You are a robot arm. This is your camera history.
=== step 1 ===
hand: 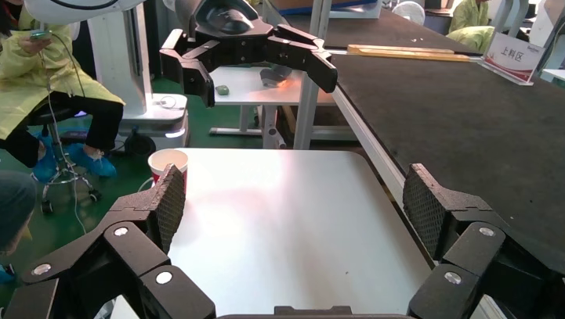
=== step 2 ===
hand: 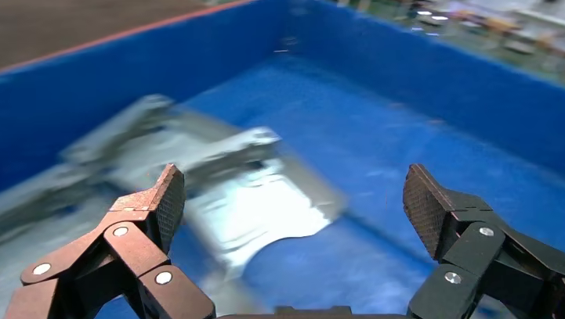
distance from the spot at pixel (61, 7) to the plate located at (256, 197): 0.68 metres.
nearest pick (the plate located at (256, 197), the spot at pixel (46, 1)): The plate located at (256, 197).
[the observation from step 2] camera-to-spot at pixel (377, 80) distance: 0.47 metres.
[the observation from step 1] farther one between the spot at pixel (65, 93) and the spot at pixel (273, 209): The spot at pixel (65, 93).
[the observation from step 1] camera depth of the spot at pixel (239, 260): 0.64 metres.
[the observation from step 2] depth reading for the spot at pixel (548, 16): 3.42 metres.
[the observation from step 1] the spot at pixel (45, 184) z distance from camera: 1.75 metres.
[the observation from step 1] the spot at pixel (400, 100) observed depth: 0.77 metres.
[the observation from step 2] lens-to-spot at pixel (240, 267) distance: 0.25 metres.
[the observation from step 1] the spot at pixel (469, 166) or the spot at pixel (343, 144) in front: The spot at pixel (469, 166).
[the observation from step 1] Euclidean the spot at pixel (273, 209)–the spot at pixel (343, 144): 0.59 metres.
